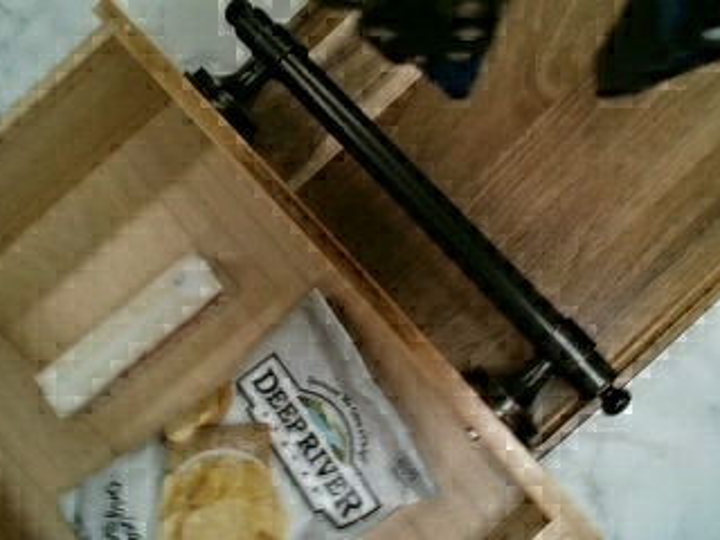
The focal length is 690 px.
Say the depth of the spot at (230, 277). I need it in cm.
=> 42.8 centimeters
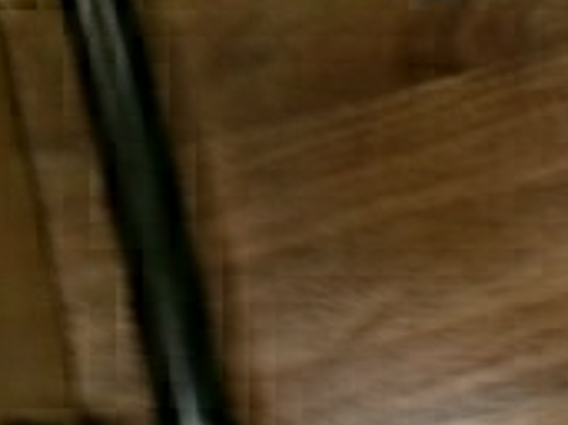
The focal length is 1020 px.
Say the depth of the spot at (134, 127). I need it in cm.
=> 30.2 centimeters
